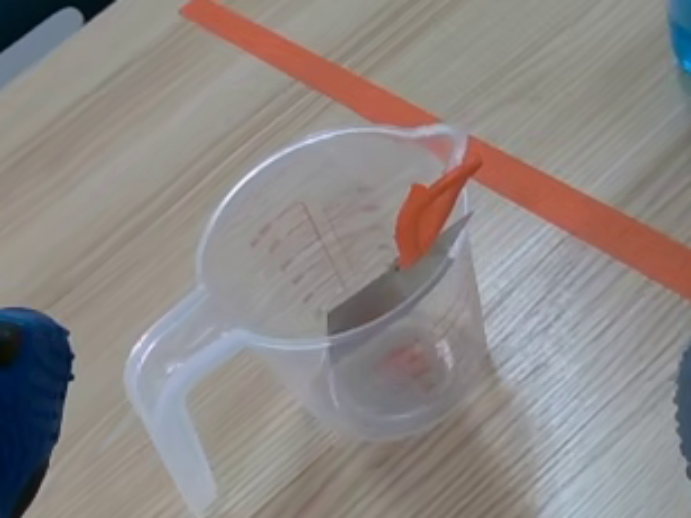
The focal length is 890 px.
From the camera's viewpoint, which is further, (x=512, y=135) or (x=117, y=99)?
(x=117, y=99)

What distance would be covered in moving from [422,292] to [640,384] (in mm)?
107

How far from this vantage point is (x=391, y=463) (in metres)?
0.325

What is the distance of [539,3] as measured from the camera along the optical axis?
0.476 meters

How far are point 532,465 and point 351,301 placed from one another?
0.324 feet

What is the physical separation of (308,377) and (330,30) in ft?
0.944

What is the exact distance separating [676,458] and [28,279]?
1.075ft

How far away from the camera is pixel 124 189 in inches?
18.99

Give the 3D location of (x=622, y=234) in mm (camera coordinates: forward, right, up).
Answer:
(362, 110, 9)

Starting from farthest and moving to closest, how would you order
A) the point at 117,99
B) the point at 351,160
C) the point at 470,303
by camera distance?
the point at 117,99 → the point at 351,160 → the point at 470,303

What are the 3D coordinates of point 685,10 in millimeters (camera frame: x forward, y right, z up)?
(377, 136, 99)

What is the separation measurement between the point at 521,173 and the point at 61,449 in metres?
0.236

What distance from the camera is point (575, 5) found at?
1.528 feet

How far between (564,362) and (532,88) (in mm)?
158

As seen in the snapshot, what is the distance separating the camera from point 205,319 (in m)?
0.287

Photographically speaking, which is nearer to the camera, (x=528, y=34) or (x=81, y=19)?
(x=528, y=34)

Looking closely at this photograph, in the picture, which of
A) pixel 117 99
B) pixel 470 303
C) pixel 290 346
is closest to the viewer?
pixel 290 346

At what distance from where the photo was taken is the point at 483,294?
0.364 m

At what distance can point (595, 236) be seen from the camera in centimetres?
36.5

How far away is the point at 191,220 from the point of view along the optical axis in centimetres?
44.8

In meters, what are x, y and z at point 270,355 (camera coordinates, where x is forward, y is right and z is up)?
(0.273, -0.023, -0.030)

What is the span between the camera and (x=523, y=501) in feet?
0.984

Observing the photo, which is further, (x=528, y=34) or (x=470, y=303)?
(x=528, y=34)
